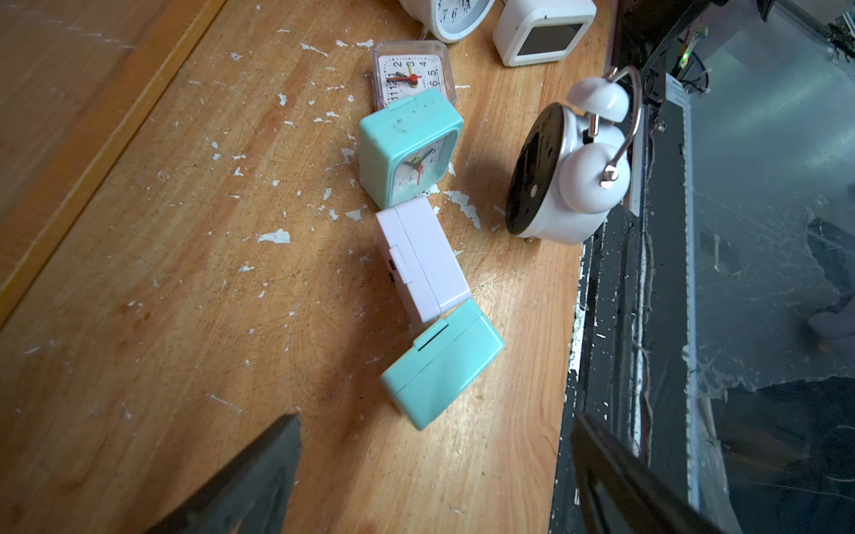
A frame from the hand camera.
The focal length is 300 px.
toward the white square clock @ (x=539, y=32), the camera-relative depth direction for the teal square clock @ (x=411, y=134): farther
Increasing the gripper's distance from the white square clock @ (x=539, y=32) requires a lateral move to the left.
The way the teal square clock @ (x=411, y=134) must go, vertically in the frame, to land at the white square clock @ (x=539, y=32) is up.
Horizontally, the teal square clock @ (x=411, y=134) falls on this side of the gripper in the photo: left
